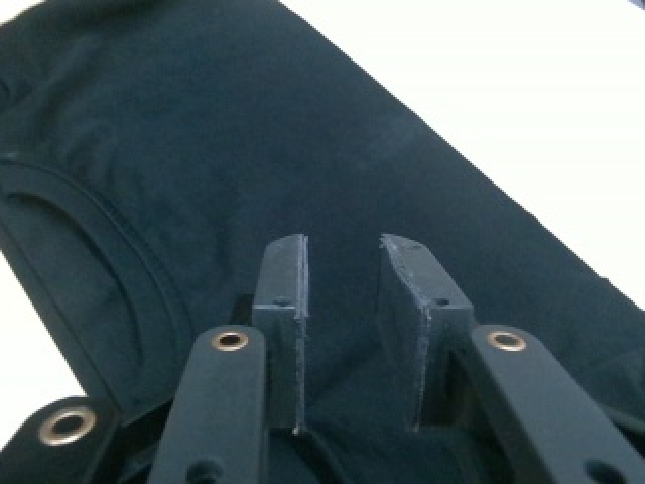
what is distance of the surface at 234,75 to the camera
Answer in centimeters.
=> 28.1 centimeters
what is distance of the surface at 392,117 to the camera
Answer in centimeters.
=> 28.6 centimeters
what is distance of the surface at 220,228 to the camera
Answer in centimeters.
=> 22.1 centimeters
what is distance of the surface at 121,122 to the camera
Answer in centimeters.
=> 24.7 centimeters
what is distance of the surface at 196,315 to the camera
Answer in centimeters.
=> 19.7 centimeters
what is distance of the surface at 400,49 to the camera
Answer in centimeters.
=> 32.8 centimeters
